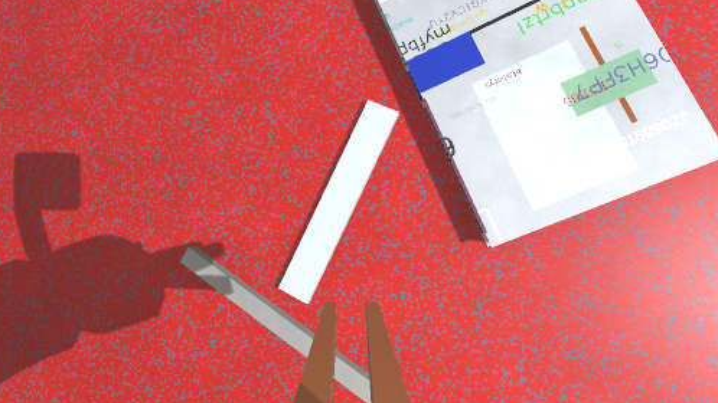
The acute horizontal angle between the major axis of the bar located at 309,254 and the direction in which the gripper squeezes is 64 deg.
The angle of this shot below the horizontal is 78 deg.
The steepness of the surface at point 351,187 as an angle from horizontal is 1 deg.
